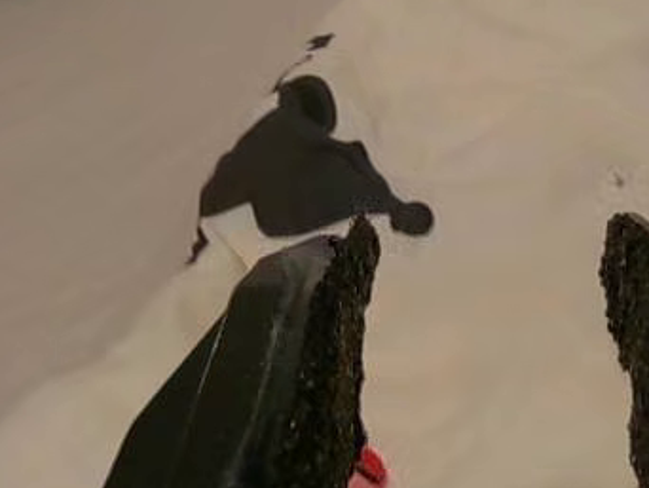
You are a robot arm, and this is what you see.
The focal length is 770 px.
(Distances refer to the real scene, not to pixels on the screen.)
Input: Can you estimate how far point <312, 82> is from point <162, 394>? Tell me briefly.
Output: About 39.8 centimetres.
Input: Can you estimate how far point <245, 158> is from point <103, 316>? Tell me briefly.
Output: About 12.4 centimetres.
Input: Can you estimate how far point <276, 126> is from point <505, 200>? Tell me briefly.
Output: About 15.7 centimetres.
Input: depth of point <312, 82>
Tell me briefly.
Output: Point <312, 82> sits about 45.6 centimetres away.
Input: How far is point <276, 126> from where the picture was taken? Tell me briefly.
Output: It's roughly 43.3 centimetres from the lens.
